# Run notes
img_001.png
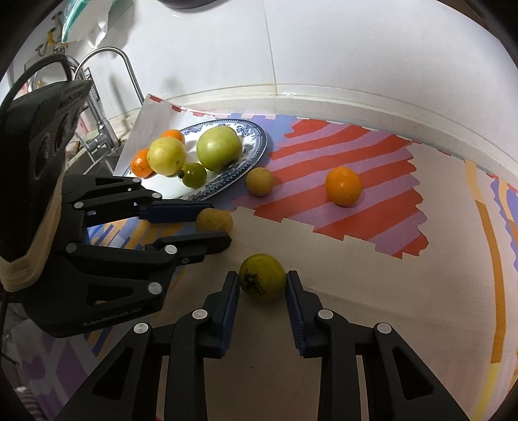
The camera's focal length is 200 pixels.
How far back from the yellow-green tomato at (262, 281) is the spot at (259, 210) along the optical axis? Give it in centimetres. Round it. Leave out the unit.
7
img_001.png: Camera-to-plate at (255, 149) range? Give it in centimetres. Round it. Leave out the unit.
22
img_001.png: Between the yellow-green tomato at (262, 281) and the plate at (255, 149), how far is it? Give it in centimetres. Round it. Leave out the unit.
16
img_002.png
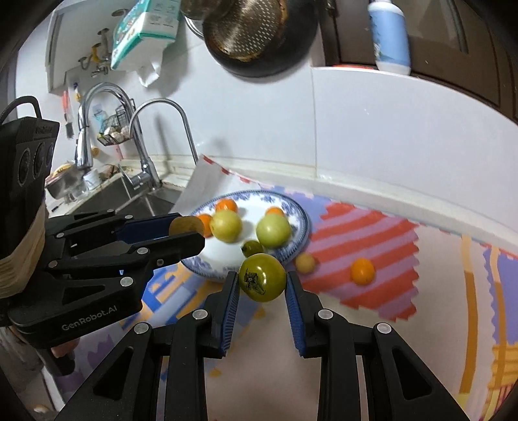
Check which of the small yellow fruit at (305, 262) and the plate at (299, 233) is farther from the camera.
plate
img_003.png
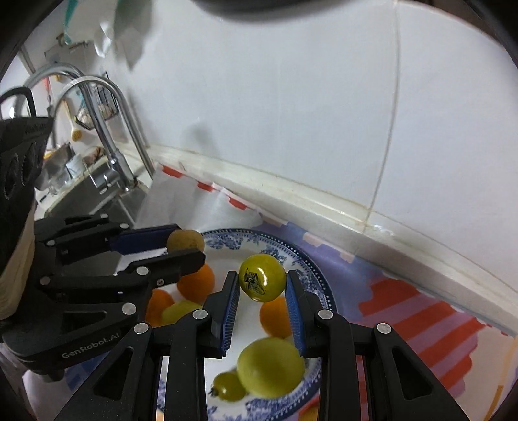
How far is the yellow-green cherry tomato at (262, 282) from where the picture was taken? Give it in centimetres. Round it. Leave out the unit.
11
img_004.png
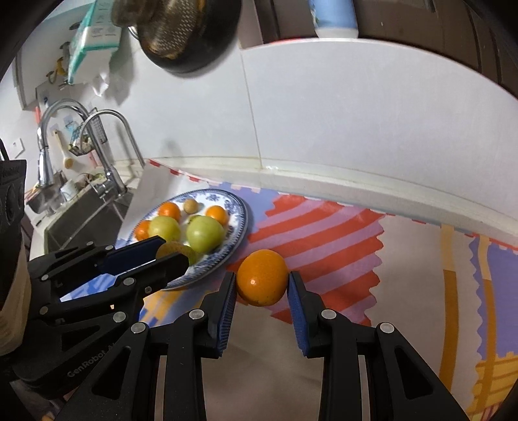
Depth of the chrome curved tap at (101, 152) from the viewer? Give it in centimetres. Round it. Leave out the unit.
43
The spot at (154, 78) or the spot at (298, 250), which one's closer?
spot at (298, 250)
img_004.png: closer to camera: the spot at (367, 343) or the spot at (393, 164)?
spot at (367, 343)
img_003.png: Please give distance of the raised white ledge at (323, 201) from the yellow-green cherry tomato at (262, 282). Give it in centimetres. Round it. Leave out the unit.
12
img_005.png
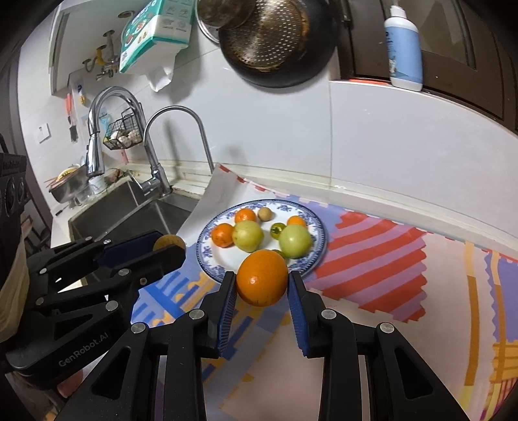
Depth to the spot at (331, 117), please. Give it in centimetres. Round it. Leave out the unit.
29
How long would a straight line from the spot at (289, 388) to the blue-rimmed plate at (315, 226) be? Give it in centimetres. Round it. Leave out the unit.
25
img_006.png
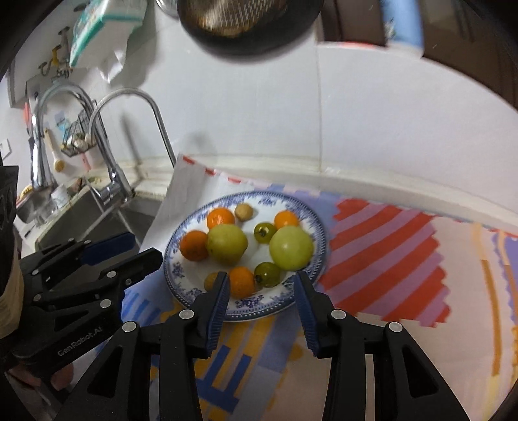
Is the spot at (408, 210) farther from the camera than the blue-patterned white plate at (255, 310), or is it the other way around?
spot at (408, 210)
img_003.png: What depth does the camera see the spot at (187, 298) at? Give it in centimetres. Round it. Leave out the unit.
17
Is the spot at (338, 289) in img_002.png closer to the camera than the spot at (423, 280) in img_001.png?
no
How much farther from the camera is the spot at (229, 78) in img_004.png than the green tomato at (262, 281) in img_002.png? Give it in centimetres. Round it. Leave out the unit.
14
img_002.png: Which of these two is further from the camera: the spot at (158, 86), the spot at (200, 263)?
spot at (158, 86)
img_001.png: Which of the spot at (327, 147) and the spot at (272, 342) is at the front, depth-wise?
spot at (272, 342)
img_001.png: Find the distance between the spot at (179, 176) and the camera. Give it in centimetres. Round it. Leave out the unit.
19
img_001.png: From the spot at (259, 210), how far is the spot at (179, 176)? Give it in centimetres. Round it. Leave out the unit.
9
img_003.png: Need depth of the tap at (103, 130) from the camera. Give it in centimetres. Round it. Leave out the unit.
29
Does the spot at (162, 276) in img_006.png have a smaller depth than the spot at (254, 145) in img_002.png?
yes
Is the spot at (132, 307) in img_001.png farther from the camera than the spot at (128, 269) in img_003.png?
no
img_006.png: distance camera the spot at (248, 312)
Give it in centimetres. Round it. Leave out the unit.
18
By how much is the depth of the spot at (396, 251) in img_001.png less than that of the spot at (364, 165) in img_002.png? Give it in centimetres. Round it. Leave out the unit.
17
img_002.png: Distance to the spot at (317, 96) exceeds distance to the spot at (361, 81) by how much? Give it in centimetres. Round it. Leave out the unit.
5
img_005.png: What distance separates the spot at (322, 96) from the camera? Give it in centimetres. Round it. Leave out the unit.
28
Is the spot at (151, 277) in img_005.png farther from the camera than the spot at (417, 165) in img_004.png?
no
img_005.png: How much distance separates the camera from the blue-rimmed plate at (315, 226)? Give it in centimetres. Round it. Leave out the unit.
33
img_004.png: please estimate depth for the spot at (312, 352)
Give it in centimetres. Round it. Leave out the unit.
6
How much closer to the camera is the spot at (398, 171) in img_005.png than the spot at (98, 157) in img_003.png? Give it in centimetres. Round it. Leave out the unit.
36
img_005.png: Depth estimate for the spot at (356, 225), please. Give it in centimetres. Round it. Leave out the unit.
34
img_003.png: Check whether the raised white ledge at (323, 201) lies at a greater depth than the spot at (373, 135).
yes
